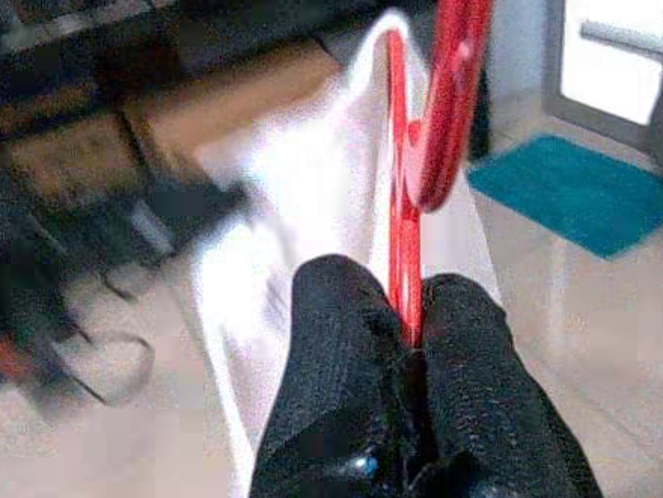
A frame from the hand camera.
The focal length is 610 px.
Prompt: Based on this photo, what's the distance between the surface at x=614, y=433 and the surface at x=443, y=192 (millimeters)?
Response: approx 1044 millimeters

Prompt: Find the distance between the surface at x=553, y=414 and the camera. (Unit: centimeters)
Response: I'd estimate 7 centimeters.

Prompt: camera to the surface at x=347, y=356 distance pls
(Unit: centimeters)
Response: 7 centimeters or so.

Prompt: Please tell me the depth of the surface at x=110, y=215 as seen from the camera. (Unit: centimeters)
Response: Its depth is about 21 centimeters.

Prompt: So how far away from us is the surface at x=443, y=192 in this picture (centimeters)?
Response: 8 centimeters from the camera.

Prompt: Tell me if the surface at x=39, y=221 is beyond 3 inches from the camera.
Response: Yes

